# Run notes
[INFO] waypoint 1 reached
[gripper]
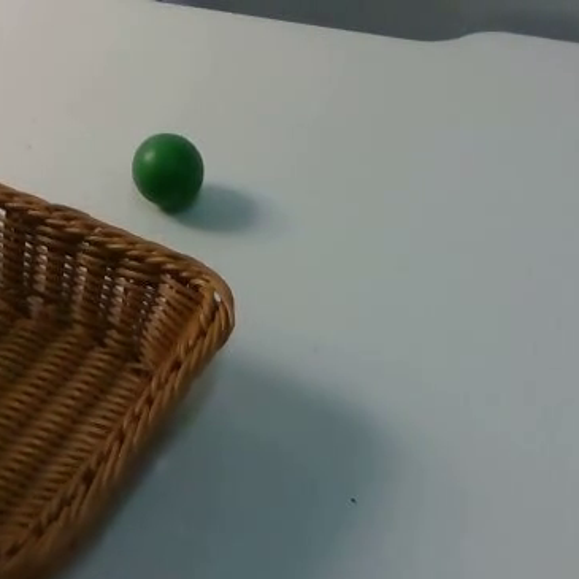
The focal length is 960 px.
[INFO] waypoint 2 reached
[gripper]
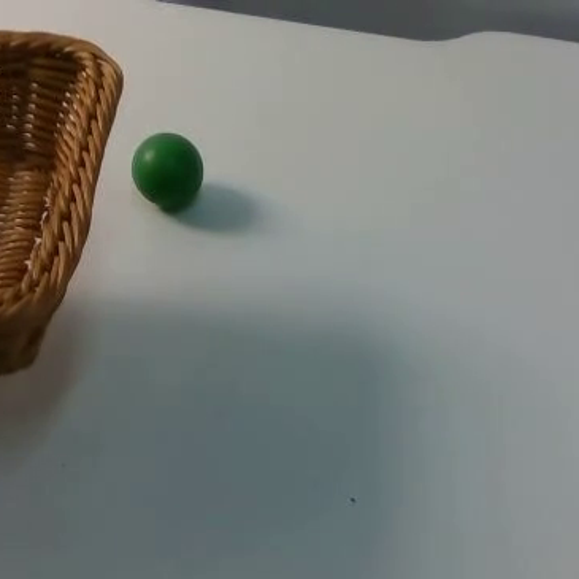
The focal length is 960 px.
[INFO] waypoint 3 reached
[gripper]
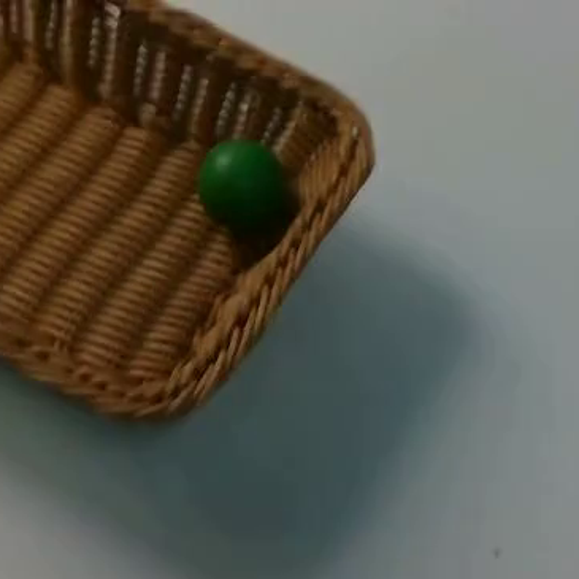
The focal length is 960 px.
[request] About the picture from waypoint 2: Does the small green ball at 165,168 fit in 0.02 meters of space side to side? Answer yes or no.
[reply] no
